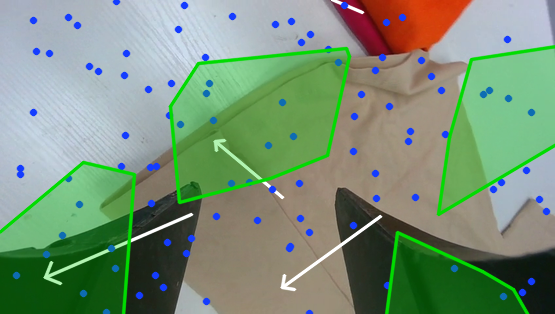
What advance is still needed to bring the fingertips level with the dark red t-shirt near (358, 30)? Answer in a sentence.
Measured along the approach axis, the fingertips are short of the dark red t-shirt near (358, 30) by 7.0 inches.

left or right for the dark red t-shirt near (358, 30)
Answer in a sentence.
To line up with the dark red t-shirt near (358, 30), the gripper must shift right.

